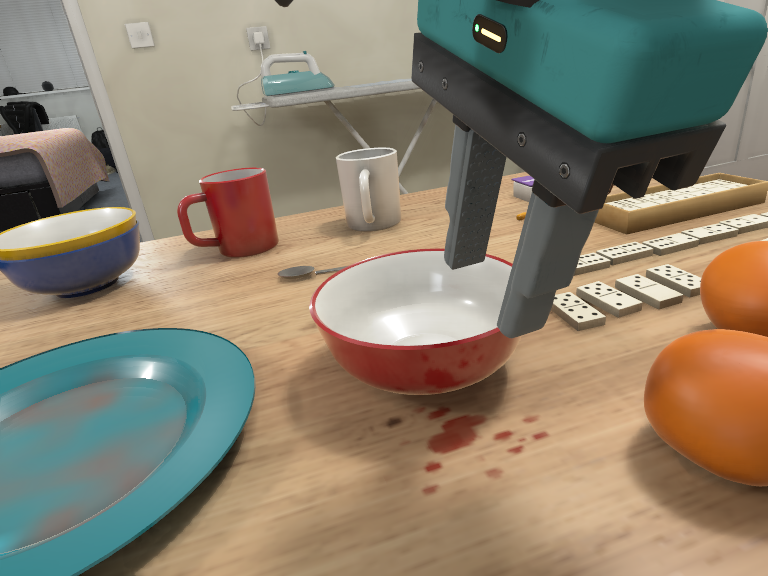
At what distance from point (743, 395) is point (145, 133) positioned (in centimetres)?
224.8

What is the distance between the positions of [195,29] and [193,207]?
28.53 inches

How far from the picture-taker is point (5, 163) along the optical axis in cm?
376.9

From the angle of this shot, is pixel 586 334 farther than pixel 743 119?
No

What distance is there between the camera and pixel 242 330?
0.422 meters

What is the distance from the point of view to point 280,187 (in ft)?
7.396

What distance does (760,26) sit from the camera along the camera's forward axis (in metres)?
0.117

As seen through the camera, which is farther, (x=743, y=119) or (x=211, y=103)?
(x=743, y=119)

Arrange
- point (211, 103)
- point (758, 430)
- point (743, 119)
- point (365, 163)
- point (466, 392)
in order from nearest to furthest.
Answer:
point (758, 430) < point (466, 392) < point (365, 163) < point (211, 103) < point (743, 119)

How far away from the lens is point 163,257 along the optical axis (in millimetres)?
629

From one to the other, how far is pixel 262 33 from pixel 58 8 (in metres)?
6.114

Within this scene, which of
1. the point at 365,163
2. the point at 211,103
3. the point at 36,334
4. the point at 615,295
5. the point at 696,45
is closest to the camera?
the point at 696,45

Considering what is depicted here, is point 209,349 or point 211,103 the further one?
point 211,103

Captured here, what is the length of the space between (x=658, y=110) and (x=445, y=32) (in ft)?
0.279

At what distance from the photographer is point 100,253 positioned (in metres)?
0.503

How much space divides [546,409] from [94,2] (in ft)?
7.319

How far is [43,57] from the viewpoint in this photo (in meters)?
6.293

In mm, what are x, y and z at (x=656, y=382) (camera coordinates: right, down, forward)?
(132, 46, 232)

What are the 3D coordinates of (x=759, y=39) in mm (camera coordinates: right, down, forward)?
(93, -61, 118)

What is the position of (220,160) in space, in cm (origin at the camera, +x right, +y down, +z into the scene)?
(-72.7, -56.7, 213.3)

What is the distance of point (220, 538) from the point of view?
23.2 cm

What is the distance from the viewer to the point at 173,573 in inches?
8.57

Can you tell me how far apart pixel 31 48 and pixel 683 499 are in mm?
8272
